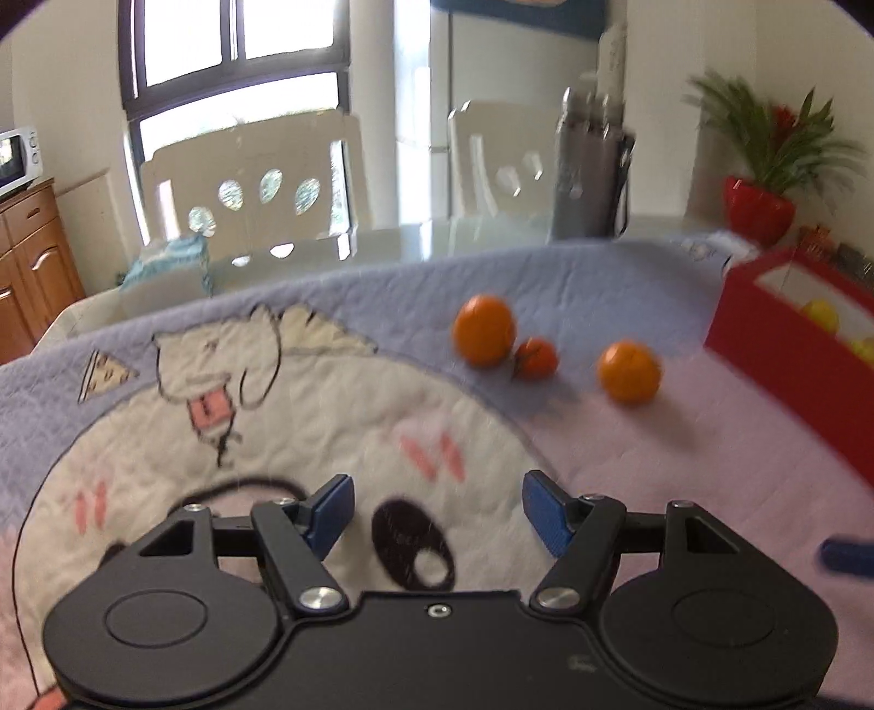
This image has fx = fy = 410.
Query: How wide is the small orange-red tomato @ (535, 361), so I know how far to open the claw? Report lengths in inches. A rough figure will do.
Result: Approximately 1 inch.
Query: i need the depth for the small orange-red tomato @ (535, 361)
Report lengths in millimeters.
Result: Approximately 221 millimeters.
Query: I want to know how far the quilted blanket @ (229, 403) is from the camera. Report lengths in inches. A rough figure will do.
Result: Approximately 8 inches.
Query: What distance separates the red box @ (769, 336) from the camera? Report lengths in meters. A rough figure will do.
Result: Approximately 0.20 meters.
